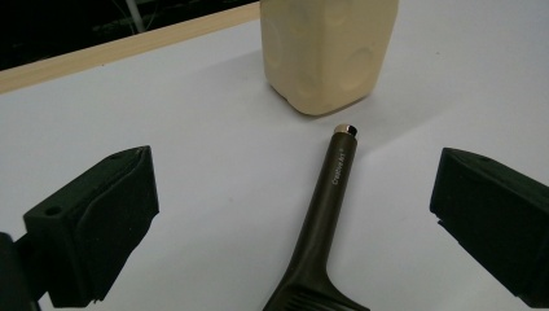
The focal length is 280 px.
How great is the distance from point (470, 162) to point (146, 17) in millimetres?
1967

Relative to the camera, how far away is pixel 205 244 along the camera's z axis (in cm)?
16.7

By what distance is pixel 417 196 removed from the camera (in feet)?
0.606

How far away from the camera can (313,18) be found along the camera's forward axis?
0.559 feet

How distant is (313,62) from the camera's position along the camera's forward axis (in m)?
0.193

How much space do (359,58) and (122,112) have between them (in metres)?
0.203

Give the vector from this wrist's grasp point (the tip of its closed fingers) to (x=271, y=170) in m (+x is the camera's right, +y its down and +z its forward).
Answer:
(-0.012, 0.009, 0.090)

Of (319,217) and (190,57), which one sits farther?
(190,57)

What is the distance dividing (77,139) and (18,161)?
0.134 feet

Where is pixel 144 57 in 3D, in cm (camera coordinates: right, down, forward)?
(-14.4, -10.8, 30.9)

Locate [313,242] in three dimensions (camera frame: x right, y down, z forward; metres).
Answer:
(0.021, 0.048, 0.153)

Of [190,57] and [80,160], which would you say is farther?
[190,57]

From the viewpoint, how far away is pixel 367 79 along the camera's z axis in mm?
226

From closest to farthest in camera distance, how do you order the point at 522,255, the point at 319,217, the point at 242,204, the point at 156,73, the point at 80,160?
the point at 522,255 < the point at 319,217 < the point at 242,204 < the point at 80,160 < the point at 156,73

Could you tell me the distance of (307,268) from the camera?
145 millimetres

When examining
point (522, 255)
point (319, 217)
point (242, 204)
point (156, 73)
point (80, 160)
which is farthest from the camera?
point (156, 73)

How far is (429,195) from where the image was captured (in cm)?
18.5

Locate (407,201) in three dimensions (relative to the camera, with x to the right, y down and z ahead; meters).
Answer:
(0.086, 0.030, 0.183)

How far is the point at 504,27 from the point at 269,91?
0.298 meters

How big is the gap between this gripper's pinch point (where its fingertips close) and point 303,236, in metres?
0.064

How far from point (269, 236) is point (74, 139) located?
180 millimetres

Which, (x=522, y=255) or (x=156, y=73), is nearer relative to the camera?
(x=522, y=255)

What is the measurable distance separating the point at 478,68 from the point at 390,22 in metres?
0.147

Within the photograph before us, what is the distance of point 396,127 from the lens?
226 mm

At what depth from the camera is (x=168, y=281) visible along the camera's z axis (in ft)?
0.502

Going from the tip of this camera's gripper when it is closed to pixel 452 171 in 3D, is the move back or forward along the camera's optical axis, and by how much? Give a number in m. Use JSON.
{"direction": "back", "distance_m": 0.029}

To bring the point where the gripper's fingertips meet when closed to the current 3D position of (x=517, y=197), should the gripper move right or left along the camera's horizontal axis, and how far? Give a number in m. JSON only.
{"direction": "right", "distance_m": 0.046}
